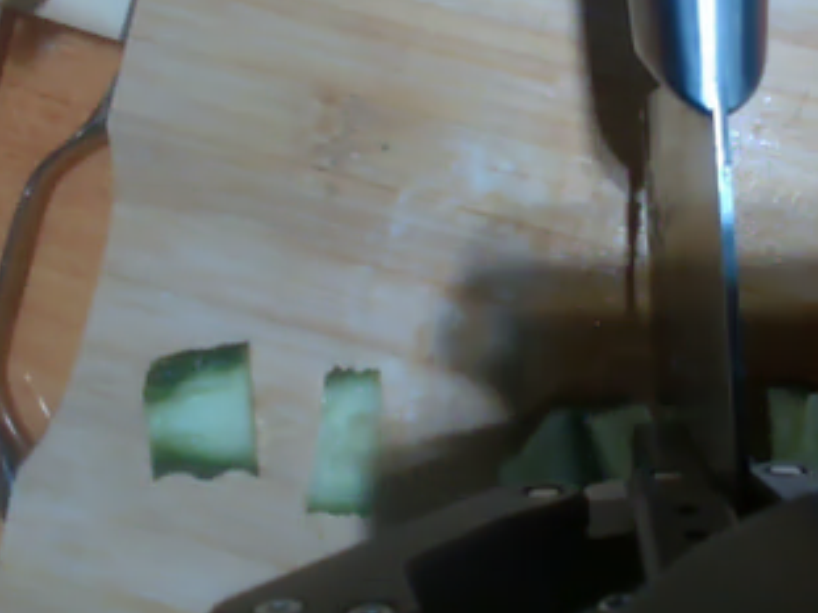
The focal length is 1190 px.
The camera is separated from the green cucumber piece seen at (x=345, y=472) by 280 millimeters.
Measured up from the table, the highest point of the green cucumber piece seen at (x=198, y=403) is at 17 millimeters.
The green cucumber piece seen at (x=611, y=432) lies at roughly 271 millimeters from the camera.
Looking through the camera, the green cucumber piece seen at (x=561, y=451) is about 273 millimeters away.
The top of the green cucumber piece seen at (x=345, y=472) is 18 millimeters above the table.
